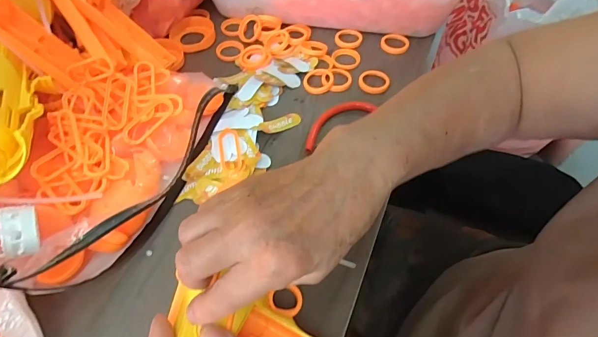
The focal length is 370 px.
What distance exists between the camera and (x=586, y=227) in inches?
8.08

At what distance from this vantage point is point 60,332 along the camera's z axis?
268 mm

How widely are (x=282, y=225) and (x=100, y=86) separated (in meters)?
0.261

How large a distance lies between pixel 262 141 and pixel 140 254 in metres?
0.155

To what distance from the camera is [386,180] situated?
0.215 meters

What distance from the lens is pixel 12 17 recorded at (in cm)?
30.6

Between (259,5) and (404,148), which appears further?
(259,5)

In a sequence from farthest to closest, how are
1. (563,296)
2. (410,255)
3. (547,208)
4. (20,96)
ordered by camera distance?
(547,208) → (410,255) → (20,96) → (563,296)

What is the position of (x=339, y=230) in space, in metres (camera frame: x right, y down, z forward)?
(0.021, 0.032, 0.195)

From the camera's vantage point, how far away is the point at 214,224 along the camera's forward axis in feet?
0.657

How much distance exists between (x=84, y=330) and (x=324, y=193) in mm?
218

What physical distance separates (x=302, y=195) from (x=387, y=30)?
0.353 m

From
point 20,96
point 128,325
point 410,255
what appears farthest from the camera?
point 410,255

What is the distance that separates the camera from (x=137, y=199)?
30.4 cm

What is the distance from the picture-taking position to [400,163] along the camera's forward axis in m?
0.221

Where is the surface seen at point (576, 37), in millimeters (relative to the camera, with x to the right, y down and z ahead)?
(185, -88, 250)

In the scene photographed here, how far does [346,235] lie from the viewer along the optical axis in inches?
7.76

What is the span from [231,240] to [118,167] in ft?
0.581

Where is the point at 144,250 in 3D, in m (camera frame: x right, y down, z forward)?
(-0.131, 0.069, 0.307)

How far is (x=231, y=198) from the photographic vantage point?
204 mm

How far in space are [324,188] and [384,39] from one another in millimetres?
336

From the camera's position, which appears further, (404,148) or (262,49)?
(262,49)

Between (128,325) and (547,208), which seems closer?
(128,325)
